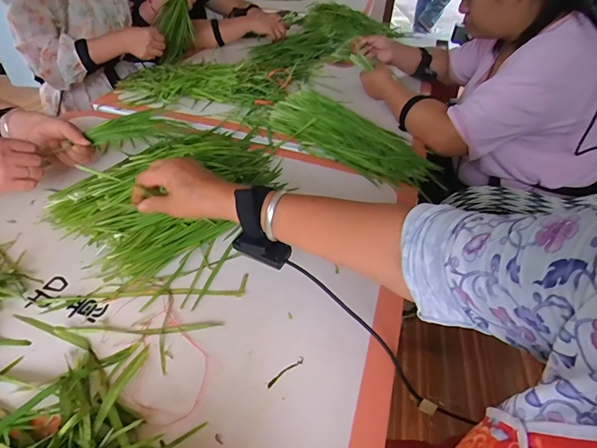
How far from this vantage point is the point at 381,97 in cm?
97.3

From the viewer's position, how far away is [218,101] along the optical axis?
0.910 meters

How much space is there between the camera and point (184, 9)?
107.9 centimetres

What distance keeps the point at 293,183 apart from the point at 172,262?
27.3 centimetres

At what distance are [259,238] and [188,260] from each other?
14.5 cm

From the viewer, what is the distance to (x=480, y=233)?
11.13 inches

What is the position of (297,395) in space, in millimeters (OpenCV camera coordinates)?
(-1, 185, 390)

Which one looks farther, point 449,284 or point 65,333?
point 65,333

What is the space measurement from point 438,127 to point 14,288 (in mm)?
824

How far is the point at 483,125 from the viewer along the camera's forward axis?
81.7 cm

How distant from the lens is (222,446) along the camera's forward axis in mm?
342

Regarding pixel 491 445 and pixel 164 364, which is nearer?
pixel 491 445

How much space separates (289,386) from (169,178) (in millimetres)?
271

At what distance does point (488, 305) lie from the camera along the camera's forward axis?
0.272 meters

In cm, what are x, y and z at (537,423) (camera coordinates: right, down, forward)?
(15.1, 12.5, 22.7)

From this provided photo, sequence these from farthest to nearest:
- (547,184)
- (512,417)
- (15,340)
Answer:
(547,184), (15,340), (512,417)

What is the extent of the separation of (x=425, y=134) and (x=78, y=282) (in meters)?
0.743

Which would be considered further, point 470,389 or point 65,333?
point 470,389

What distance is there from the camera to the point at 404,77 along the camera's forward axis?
47.11 inches

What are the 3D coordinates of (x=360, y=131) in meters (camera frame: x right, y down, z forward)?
(0.131, -0.197, 0.764)

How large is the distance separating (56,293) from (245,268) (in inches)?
9.45

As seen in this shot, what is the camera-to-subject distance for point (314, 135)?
0.778m

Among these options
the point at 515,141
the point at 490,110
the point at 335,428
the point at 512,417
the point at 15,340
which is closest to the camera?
the point at 512,417
